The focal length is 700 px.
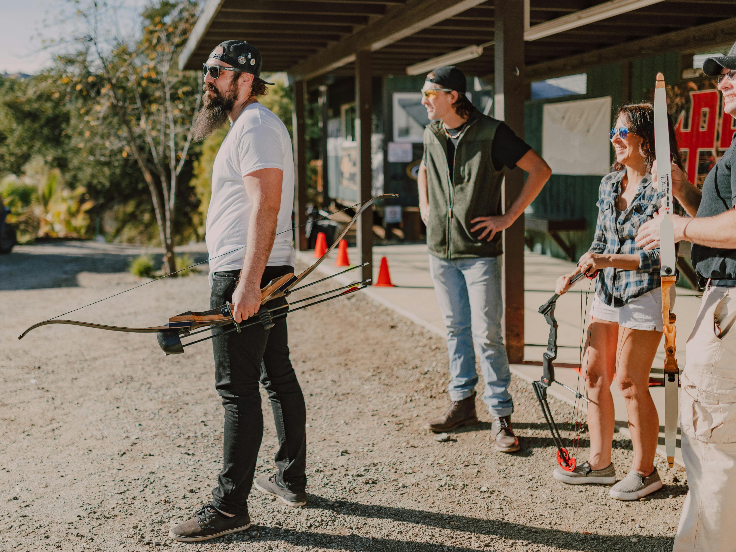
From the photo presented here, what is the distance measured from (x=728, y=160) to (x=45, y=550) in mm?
2882

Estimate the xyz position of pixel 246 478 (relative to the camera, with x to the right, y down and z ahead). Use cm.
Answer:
(-50, 83, 285)

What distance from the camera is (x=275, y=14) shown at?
23.1ft

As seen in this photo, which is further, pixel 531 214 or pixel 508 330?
pixel 531 214

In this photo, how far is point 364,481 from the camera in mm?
3426

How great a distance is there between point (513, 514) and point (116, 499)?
181cm

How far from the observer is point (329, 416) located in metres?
4.41

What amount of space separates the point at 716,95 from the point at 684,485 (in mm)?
4852

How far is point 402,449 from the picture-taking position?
3.83m

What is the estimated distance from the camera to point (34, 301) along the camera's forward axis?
8866mm

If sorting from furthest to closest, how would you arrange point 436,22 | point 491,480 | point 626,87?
point 626,87 > point 436,22 > point 491,480

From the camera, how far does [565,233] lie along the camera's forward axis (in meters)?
10.0

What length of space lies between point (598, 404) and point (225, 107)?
82.5 inches

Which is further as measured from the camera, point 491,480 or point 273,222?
point 491,480

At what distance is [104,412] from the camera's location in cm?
454

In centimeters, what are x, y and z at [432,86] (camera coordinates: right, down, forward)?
(34, -99, 366)

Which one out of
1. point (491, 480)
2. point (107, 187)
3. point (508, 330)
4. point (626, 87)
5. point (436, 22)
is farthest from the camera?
point (107, 187)

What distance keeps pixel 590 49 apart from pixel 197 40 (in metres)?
4.80

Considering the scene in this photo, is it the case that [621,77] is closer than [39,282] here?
Yes

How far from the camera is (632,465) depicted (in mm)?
3328

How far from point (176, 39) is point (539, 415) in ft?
27.3

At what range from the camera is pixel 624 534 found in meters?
2.85

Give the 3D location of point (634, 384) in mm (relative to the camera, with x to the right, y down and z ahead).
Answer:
(1136, 462, 3005)
